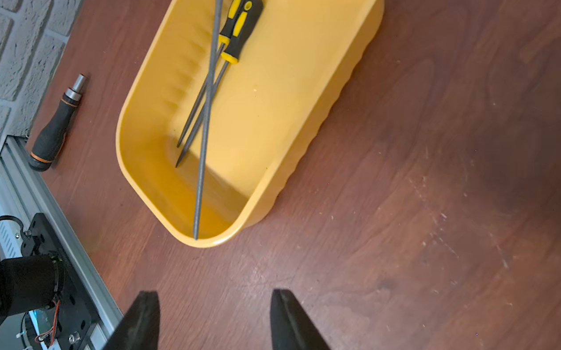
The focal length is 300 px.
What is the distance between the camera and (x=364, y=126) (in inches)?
9.26

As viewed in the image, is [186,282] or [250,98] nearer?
[250,98]

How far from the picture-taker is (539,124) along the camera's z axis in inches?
7.91

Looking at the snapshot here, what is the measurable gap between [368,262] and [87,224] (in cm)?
34.0

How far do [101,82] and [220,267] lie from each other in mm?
304

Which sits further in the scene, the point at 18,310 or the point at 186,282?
the point at 18,310

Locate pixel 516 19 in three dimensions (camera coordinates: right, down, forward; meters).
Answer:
(0.140, -0.090, 0.206)

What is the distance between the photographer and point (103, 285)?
0.346 meters

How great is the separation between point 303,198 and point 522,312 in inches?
5.17

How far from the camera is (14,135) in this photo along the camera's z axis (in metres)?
0.478

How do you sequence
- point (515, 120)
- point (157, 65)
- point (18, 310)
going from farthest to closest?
point (18, 310), point (157, 65), point (515, 120)

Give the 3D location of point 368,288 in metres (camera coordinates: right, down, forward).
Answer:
(0.056, 0.071, 0.229)

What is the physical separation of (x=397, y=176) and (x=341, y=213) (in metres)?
0.045

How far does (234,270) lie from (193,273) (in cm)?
4.6

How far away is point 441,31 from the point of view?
220 mm

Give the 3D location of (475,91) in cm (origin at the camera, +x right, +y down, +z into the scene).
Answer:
(11.8, -5.1, 21.2)

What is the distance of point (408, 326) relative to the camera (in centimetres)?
21.9

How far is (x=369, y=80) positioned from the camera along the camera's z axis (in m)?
0.235

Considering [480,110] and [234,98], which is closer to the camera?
[480,110]

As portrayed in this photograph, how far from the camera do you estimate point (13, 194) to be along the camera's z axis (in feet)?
1.435

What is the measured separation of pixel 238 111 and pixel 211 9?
10.0cm

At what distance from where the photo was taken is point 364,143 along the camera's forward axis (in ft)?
0.769

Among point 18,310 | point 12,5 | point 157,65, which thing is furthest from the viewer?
point 12,5
